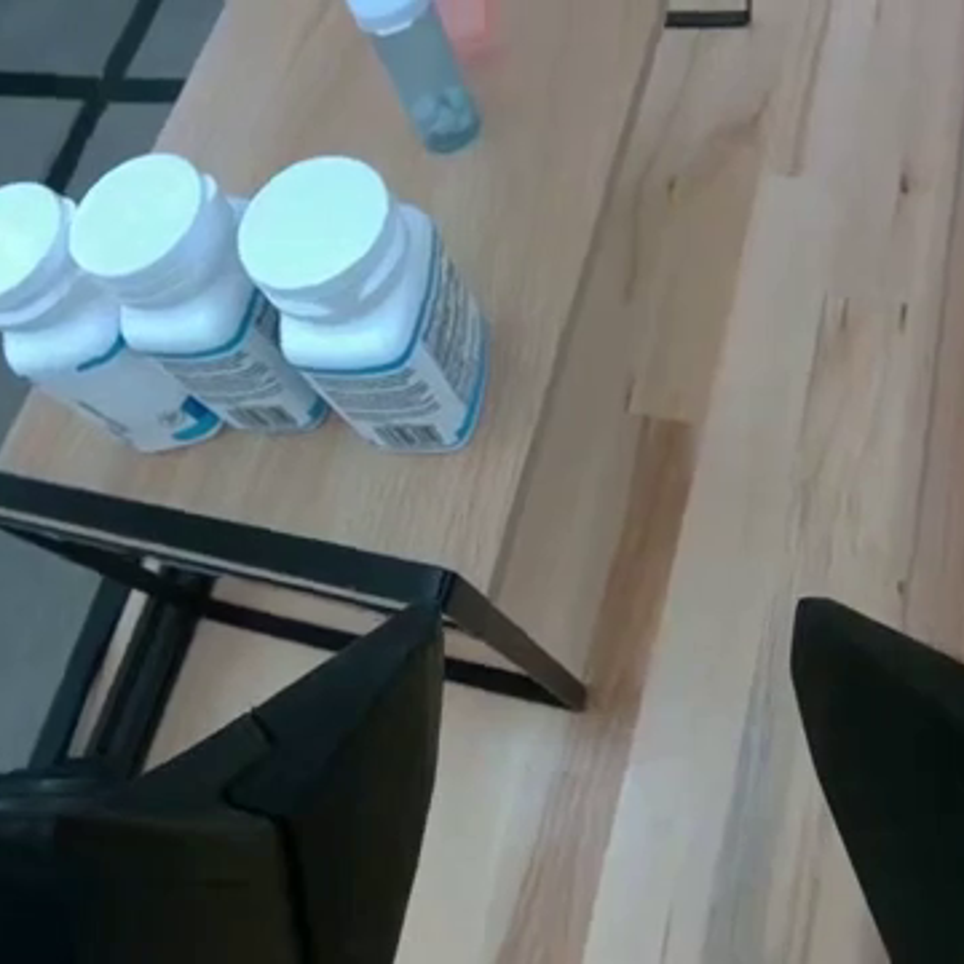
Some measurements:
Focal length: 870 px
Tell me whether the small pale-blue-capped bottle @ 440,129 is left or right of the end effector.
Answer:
left
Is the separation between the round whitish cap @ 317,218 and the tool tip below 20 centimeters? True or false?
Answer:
true
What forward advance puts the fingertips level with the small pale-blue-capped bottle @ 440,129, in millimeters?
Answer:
236
